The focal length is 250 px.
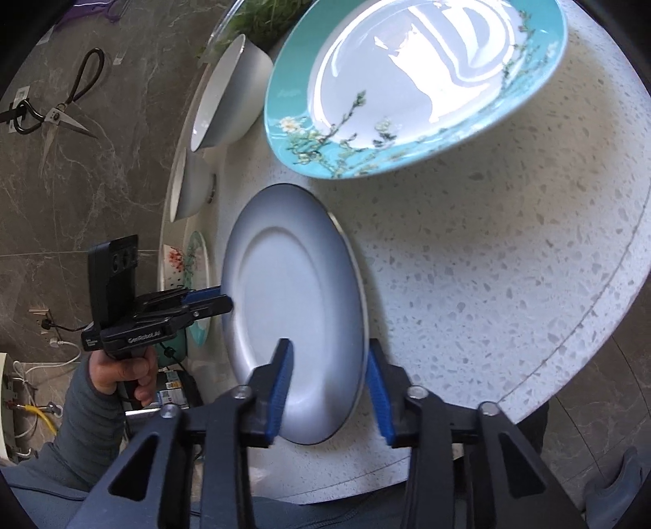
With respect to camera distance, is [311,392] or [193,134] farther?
[193,134]

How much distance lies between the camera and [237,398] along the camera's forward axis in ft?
0.23

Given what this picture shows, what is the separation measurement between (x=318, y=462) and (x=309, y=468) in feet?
0.07

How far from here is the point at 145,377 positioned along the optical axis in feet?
0.70

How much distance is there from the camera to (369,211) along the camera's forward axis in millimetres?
134

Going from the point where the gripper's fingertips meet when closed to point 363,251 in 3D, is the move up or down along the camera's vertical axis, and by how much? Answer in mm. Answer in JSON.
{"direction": "up", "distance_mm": 51}

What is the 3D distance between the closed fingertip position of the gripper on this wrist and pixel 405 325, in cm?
4.2

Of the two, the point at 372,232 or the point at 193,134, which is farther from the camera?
the point at 193,134

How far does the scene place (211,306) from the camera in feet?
0.80

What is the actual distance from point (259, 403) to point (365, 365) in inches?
2.32

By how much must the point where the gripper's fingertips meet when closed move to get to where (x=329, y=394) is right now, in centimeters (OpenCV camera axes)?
(0.1, 3.4, 0.9)

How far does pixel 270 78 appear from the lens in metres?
0.15

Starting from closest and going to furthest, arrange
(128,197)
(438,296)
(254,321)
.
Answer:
(438,296), (254,321), (128,197)

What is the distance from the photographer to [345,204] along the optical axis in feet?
0.49

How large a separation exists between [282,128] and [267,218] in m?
0.08

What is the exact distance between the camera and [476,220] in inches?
3.46

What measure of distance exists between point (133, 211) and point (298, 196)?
506 mm

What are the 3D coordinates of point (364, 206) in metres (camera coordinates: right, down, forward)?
(0.022, -0.040, 0.137)

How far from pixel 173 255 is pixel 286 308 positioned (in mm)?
380

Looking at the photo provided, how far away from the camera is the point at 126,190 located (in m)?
0.39

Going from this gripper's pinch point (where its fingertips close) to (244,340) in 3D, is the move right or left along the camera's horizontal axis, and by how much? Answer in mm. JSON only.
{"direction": "left", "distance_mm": 85}

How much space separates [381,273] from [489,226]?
60 millimetres

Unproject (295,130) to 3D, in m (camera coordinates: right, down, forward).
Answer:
(-0.021, -0.102, 0.150)

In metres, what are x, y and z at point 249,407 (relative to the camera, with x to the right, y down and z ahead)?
(-0.025, 0.042, 0.071)

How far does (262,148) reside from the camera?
0.24m

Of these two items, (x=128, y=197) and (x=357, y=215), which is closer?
(x=357, y=215)

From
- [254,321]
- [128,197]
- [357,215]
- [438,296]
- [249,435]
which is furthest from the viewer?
[128,197]
